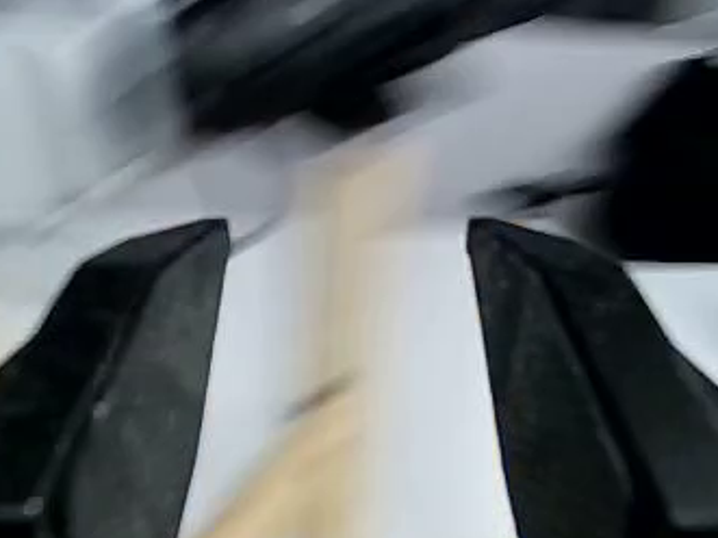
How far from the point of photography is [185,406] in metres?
0.08

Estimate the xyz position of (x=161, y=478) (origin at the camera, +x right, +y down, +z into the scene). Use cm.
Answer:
(-2.2, 2.3, 7.5)

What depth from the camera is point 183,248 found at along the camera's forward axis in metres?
0.08

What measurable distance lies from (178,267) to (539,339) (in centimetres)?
4.1

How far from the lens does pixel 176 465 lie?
3.14 inches

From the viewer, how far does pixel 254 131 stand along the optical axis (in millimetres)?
209

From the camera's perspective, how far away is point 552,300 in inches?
2.75

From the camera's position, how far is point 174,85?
0.643 feet

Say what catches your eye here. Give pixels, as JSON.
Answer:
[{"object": "blurred leg", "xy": [354, 317]}]

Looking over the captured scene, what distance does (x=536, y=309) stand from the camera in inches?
2.87

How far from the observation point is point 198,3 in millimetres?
195

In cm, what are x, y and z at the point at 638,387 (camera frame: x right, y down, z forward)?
(2.5, 1.1, 6.2)
